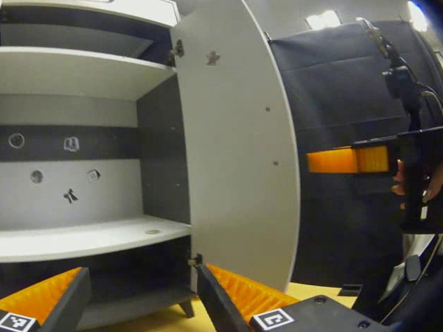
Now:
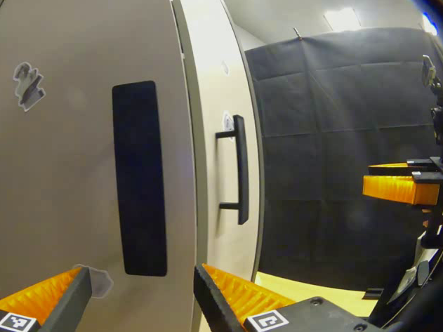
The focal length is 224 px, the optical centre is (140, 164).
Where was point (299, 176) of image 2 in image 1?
hidden
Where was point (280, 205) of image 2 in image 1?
hidden
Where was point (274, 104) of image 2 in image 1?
hidden
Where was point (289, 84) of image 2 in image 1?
hidden
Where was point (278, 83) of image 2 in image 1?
hidden
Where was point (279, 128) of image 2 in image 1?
hidden
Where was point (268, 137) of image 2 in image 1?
hidden
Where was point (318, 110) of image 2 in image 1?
hidden
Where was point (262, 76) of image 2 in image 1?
hidden
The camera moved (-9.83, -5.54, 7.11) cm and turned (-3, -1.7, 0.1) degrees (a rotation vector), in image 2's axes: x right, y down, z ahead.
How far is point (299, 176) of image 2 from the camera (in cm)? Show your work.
Match in image 1: hidden, so can't triangulate
Depth by eye ≈ 90.0 cm
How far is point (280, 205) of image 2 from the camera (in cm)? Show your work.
Match in image 1: hidden, so can't triangulate
Depth by eye ≈ 98.7 cm
